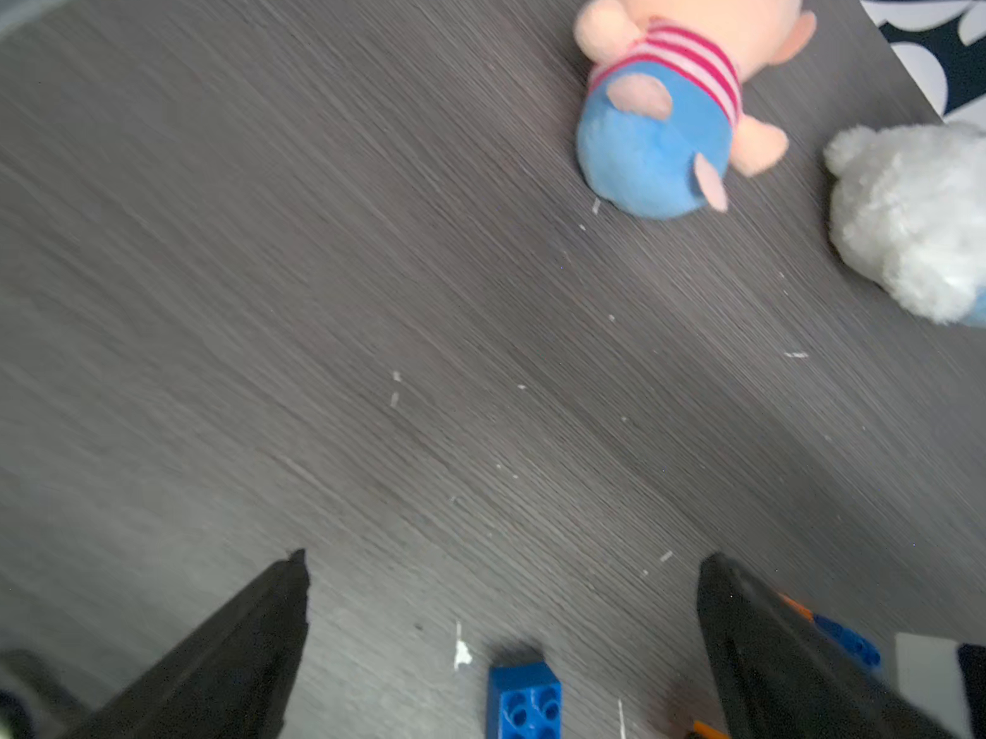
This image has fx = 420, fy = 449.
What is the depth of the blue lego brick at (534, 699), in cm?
19.3
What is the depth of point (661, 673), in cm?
23.9
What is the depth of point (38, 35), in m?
0.19
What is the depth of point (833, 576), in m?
0.29
